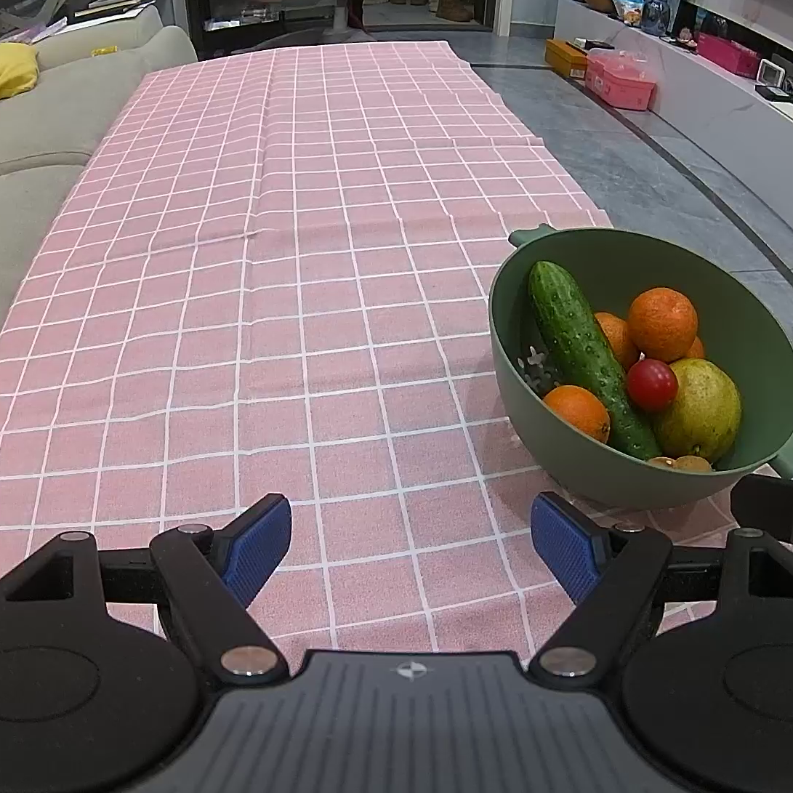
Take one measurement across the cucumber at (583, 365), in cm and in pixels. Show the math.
Real size ≈ 3.2 cm
Endpoints: (564, 376), (611, 351)
Size in the image = √((611 − 564)² + (376 − 351)²) = 53 px
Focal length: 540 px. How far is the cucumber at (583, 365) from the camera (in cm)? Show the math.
Depth = focal length × real size ÷ size in the image = 540 × 3.2 ÷ 53 = 32.6 cm
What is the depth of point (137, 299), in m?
0.402
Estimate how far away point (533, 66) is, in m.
2.140
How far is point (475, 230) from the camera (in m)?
0.474
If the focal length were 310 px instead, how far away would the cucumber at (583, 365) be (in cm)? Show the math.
Depth = focal length × real size ÷ size in the image = 310 × 3.2 ÷ 53 = 18.7 cm
